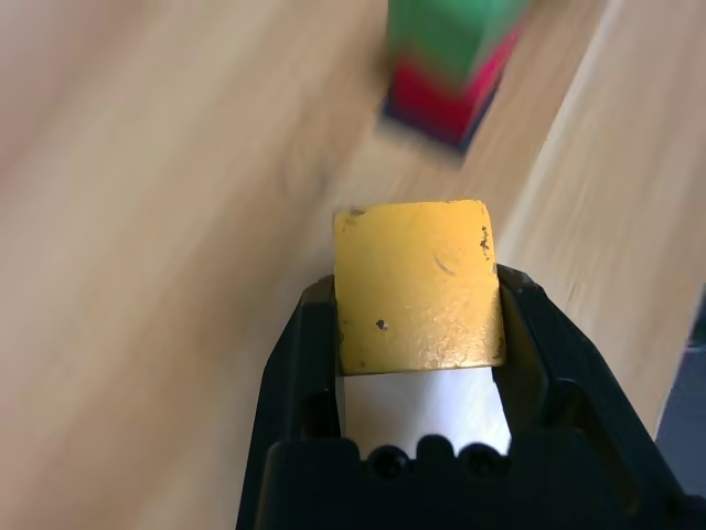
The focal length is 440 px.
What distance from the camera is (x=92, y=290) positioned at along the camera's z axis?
8.14 inches

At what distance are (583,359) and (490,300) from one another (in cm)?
2.7

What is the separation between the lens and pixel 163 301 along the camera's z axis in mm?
205

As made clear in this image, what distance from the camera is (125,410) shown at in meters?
0.192

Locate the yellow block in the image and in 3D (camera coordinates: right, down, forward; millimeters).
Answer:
(416,286), at (15, 5, 104)

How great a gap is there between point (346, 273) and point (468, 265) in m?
0.029

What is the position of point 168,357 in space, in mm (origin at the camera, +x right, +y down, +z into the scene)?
(-85, 41, 198)

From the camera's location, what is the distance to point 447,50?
0.179 m

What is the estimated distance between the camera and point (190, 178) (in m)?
0.222

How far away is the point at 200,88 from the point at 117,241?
93mm

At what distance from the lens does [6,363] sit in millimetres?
198

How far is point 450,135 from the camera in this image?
221 mm

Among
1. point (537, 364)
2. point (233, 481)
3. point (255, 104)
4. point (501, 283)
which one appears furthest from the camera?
point (255, 104)

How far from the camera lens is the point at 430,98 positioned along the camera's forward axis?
0.682ft

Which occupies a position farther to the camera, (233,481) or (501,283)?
(233,481)

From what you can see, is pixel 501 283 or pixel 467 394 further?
pixel 467 394

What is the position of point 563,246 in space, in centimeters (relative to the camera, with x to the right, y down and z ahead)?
(10.1, -1.0, 20.9)

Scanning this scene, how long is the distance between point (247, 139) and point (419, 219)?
0.148m
